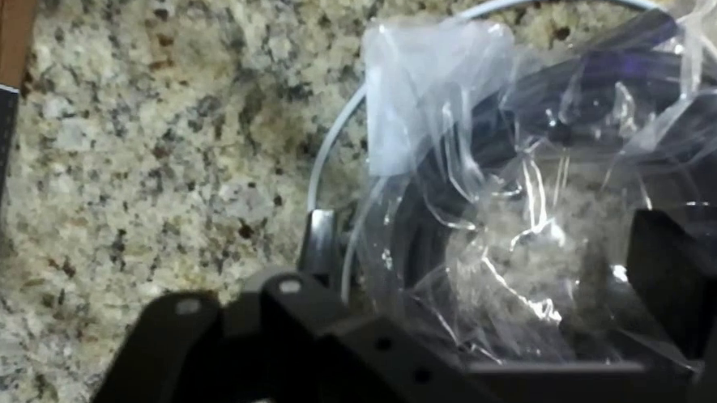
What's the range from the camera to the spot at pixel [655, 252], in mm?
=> Along the camera's viewing axis, the spot at pixel [655, 252] is 151mm out.
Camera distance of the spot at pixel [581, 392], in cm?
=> In this image, the depth of the spot at pixel [581, 392] is roughly 9.2cm.
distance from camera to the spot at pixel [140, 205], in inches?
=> Relative to the camera, the spot at pixel [140, 205] sits at a depth of 8.1in.
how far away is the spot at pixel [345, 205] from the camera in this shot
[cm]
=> The distance between the lens and the spot at pixel [345, 205] is 20.6cm.
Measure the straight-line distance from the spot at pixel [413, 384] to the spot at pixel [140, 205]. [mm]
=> distance from the spot at pixel [413, 384] to the spot at pixel [140, 205] is roughly 147mm
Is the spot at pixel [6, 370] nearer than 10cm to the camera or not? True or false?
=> False.
